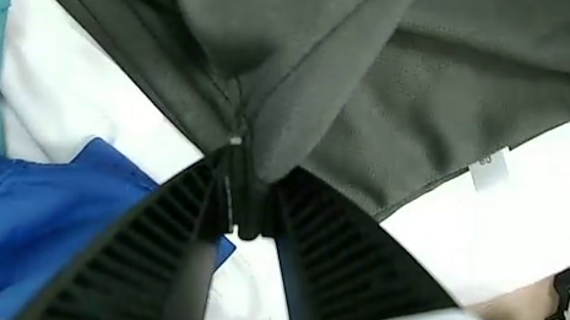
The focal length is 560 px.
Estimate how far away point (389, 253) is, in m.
0.094
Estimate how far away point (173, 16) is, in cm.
16.8
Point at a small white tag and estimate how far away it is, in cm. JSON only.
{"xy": [490, 171], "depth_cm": 21.1}
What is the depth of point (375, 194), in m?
0.202
